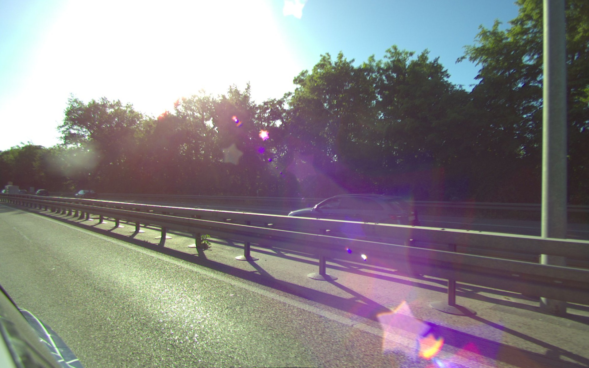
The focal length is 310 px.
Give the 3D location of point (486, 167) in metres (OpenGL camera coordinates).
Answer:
(11.12, 0.85, -17.36)

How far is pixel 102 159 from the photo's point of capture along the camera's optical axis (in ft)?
200

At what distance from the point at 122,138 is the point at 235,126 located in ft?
111

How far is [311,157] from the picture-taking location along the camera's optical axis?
84.5ft

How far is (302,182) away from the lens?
28.4 metres

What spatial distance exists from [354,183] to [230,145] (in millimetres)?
13309

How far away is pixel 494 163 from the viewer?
17.1 m

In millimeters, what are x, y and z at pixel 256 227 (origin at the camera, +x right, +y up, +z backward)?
(-1024, -1306, -9238)

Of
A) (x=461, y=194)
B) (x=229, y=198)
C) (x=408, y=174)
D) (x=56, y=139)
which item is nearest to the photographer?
(x=461, y=194)

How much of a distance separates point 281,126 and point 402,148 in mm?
12255

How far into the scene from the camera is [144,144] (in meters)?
48.3

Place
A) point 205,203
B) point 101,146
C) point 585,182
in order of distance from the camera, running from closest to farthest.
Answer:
point 585,182 < point 205,203 < point 101,146

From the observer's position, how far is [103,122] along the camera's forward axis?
56.2m

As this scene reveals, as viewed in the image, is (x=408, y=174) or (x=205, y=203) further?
(x=205, y=203)

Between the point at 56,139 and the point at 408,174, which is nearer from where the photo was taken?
the point at 408,174

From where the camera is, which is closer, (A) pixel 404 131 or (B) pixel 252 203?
(A) pixel 404 131

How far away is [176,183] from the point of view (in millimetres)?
41852

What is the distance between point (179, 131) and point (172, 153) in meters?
2.82

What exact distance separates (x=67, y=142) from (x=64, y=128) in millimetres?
2906

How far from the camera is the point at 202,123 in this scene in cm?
4442

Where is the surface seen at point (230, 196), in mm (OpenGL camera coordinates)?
(-5936, -1268, -30557)

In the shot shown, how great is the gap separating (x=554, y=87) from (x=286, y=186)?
25173 millimetres

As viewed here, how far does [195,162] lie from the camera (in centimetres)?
4038
